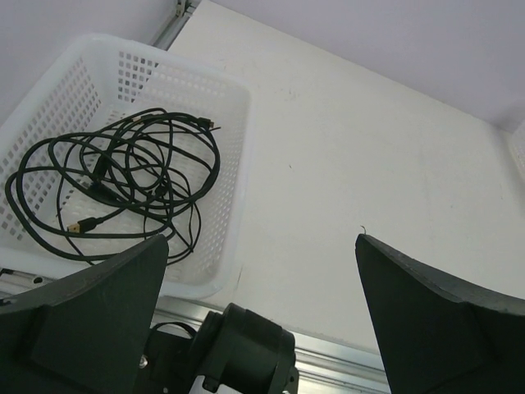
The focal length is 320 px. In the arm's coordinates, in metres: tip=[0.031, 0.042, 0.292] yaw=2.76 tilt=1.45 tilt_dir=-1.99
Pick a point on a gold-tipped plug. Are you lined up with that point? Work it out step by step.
Gold-tipped plug: at (74, 226)
Going straight down, the gripper lands at: (185, 345)
Offset right in the image ≈ -0.148 m
Offset up in the image ≈ 0.116 m
Image right, in the arm's axes = (cos(yaw), sin(yaw)) = (cos(2.76), sin(2.76)) = (-0.928, 0.372)
Image up, in the arm's axes = (-sin(yaw), cos(yaw)) = (-0.372, -0.928)
Move = offset right × image right + offset up × image up = -0.148 × (-0.928, 0.372) + 0.116 × (-0.372, -0.928) = (0.094, -0.163) m
Target = tip + move = (0.031, 0.042) + (0.094, -0.163) = (0.125, -0.121) m
Distance to move = √(0.094² + (-0.163)²) = 0.188 m
Lined up (within 0.02 m)? 0.188 ≥ 0.02, so no
